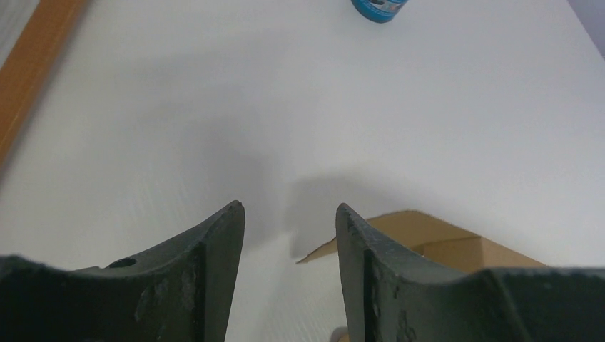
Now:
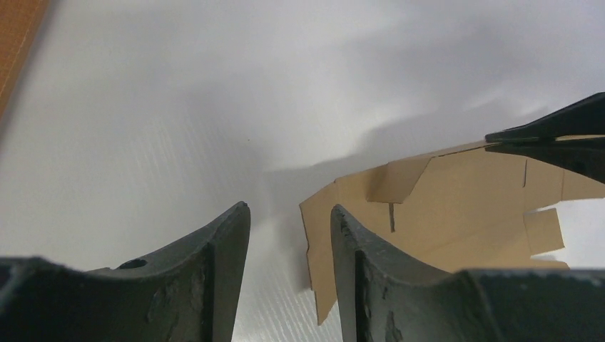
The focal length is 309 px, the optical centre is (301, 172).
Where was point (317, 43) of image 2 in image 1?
[295, 102]
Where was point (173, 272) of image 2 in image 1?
on the gripper
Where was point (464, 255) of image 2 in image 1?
hidden
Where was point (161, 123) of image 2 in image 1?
[142, 187]
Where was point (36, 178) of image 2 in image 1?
[16, 246]
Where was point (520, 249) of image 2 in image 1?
hidden
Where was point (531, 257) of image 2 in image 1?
hidden
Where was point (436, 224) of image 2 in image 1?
hidden
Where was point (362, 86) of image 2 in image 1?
[342, 140]
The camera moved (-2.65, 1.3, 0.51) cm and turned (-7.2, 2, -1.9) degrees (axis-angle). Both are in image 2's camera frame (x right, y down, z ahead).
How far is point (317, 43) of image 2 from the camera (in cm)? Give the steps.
Same point in image 1: (295, 102)
Lens distortion: small
With the camera's turn undone = (295, 102) rotated by (7.2, -2, 1.9) degrees = (287, 59)
Shift in x = 287 - 317 = -30 px
Pixels from centre = 287 - 301 = -14 px
Depth = (focal length · move right - pixels from centre · move ahead) / shift = (309 · (-2.65) - (-14) · 0.51) / (-30) = (-818.85 - (-7.14)) / (-30) = -811.71 / (-30) = 27.1 cm
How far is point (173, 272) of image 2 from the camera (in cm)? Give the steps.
Same point in image 1: it moves with the camera, so can't triangulate
Depth ≈ 6.7 cm
